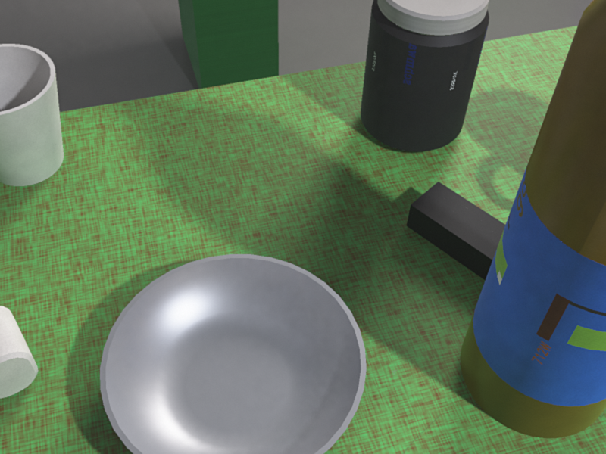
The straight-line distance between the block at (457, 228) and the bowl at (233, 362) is 0.170 meters.
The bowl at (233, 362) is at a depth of 0.435 meters.
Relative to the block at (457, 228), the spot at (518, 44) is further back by 0.169 meters.
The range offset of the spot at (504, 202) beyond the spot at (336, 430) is 0.147 meters.
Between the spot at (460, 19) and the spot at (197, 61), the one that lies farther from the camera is the spot at (197, 61).
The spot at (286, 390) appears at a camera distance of 0.424 meters.
